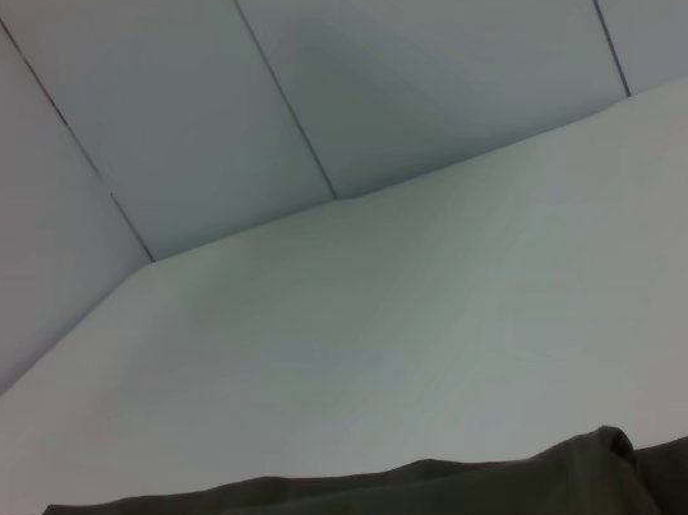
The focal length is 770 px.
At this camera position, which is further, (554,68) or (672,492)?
(554,68)

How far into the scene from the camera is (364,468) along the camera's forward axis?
49.7 cm

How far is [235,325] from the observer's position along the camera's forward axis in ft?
2.72

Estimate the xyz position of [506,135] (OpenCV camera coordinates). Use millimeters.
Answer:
(199, -150, 955)

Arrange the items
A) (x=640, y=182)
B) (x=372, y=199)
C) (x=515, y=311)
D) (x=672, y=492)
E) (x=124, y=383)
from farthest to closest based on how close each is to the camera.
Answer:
(x=372, y=199) → (x=124, y=383) → (x=640, y=182) → (x=515, y=311) → (x=672, y=492)

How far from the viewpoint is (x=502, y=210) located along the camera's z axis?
771 mm

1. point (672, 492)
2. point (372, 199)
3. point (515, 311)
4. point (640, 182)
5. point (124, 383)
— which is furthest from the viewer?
point (372, 199)

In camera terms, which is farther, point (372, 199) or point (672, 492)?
point (372, 199)

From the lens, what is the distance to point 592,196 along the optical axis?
27.66 inches

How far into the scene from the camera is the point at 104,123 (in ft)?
3.78

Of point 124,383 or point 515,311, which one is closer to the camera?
point 515,311

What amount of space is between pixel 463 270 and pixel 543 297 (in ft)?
0.37

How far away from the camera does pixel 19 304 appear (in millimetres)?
1056

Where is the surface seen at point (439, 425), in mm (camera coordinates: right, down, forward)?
(62, 108, 502)

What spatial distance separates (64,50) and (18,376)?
1.530ft

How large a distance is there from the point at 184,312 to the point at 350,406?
43.1 centimetres

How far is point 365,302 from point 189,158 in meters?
0.51

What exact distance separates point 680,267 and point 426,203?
0.39 metres

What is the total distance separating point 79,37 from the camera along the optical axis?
3.586 feet

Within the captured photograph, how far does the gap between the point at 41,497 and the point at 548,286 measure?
1.542ft

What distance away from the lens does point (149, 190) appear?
118.4 centimetres

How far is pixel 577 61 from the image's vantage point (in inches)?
35.01

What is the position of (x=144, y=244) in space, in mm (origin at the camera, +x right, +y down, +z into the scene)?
(-320, -22, 1240)
